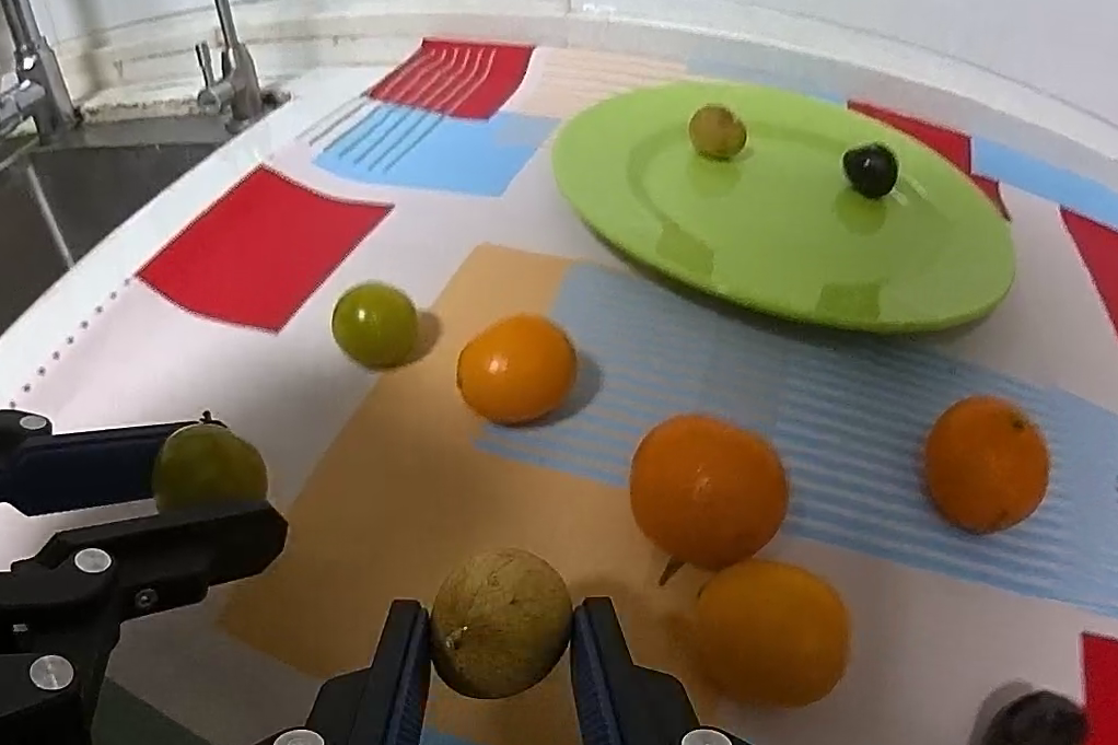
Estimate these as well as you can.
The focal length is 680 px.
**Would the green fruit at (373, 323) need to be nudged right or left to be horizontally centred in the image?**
right

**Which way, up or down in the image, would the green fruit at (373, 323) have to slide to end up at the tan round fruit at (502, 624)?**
down

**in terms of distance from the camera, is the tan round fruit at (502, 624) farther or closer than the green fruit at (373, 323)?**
closer

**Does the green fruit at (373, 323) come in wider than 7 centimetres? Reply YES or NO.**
NO

